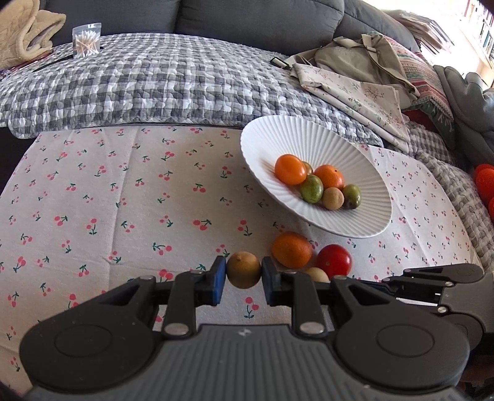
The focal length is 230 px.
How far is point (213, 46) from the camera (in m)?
0.53
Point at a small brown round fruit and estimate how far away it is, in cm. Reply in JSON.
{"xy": [243, 269], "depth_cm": 13.6}
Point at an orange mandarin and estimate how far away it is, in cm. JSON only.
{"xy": [292, 250], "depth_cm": 19.6}
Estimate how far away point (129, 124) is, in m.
0.30
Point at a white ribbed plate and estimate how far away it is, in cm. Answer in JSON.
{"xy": [340, 154], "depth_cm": 32.8}
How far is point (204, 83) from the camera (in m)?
0.32
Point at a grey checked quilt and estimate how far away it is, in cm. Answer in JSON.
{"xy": [154, 83], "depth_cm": 30.1}
